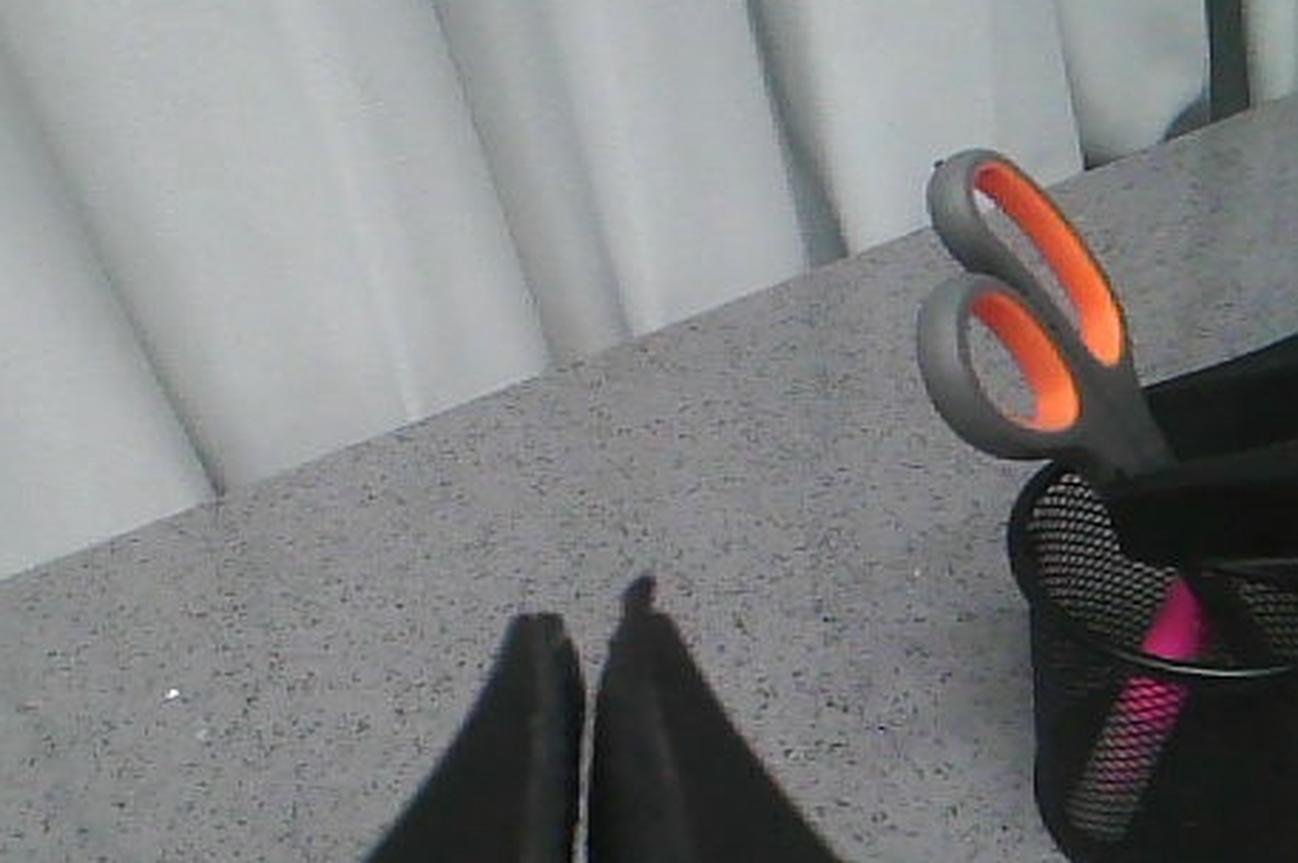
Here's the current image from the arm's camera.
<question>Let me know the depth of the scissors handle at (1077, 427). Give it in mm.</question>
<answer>312 mm</answer>
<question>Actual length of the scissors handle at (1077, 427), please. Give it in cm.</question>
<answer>5.9 cm</answer>
